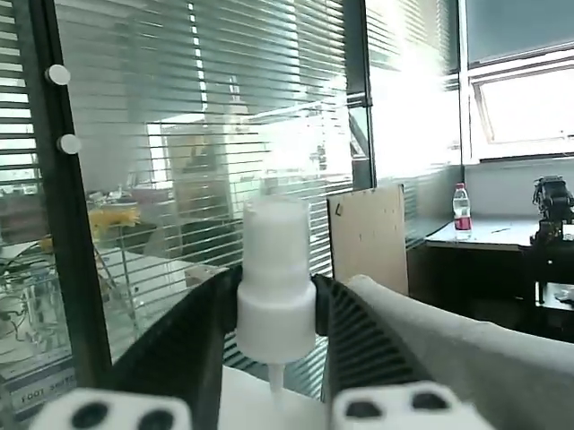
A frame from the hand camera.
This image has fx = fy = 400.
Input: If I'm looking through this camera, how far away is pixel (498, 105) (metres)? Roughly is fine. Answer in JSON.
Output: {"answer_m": 1.94}
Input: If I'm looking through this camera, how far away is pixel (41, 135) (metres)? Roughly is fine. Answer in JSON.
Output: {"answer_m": 0.62}
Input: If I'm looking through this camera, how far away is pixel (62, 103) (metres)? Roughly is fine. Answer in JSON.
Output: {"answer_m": 0.62}
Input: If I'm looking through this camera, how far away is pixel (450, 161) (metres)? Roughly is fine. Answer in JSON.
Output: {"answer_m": 1.86}
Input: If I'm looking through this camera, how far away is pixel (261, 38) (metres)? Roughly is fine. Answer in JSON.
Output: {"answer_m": 0.98}
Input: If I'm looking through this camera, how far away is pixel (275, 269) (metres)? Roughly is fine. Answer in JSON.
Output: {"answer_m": 0.12}
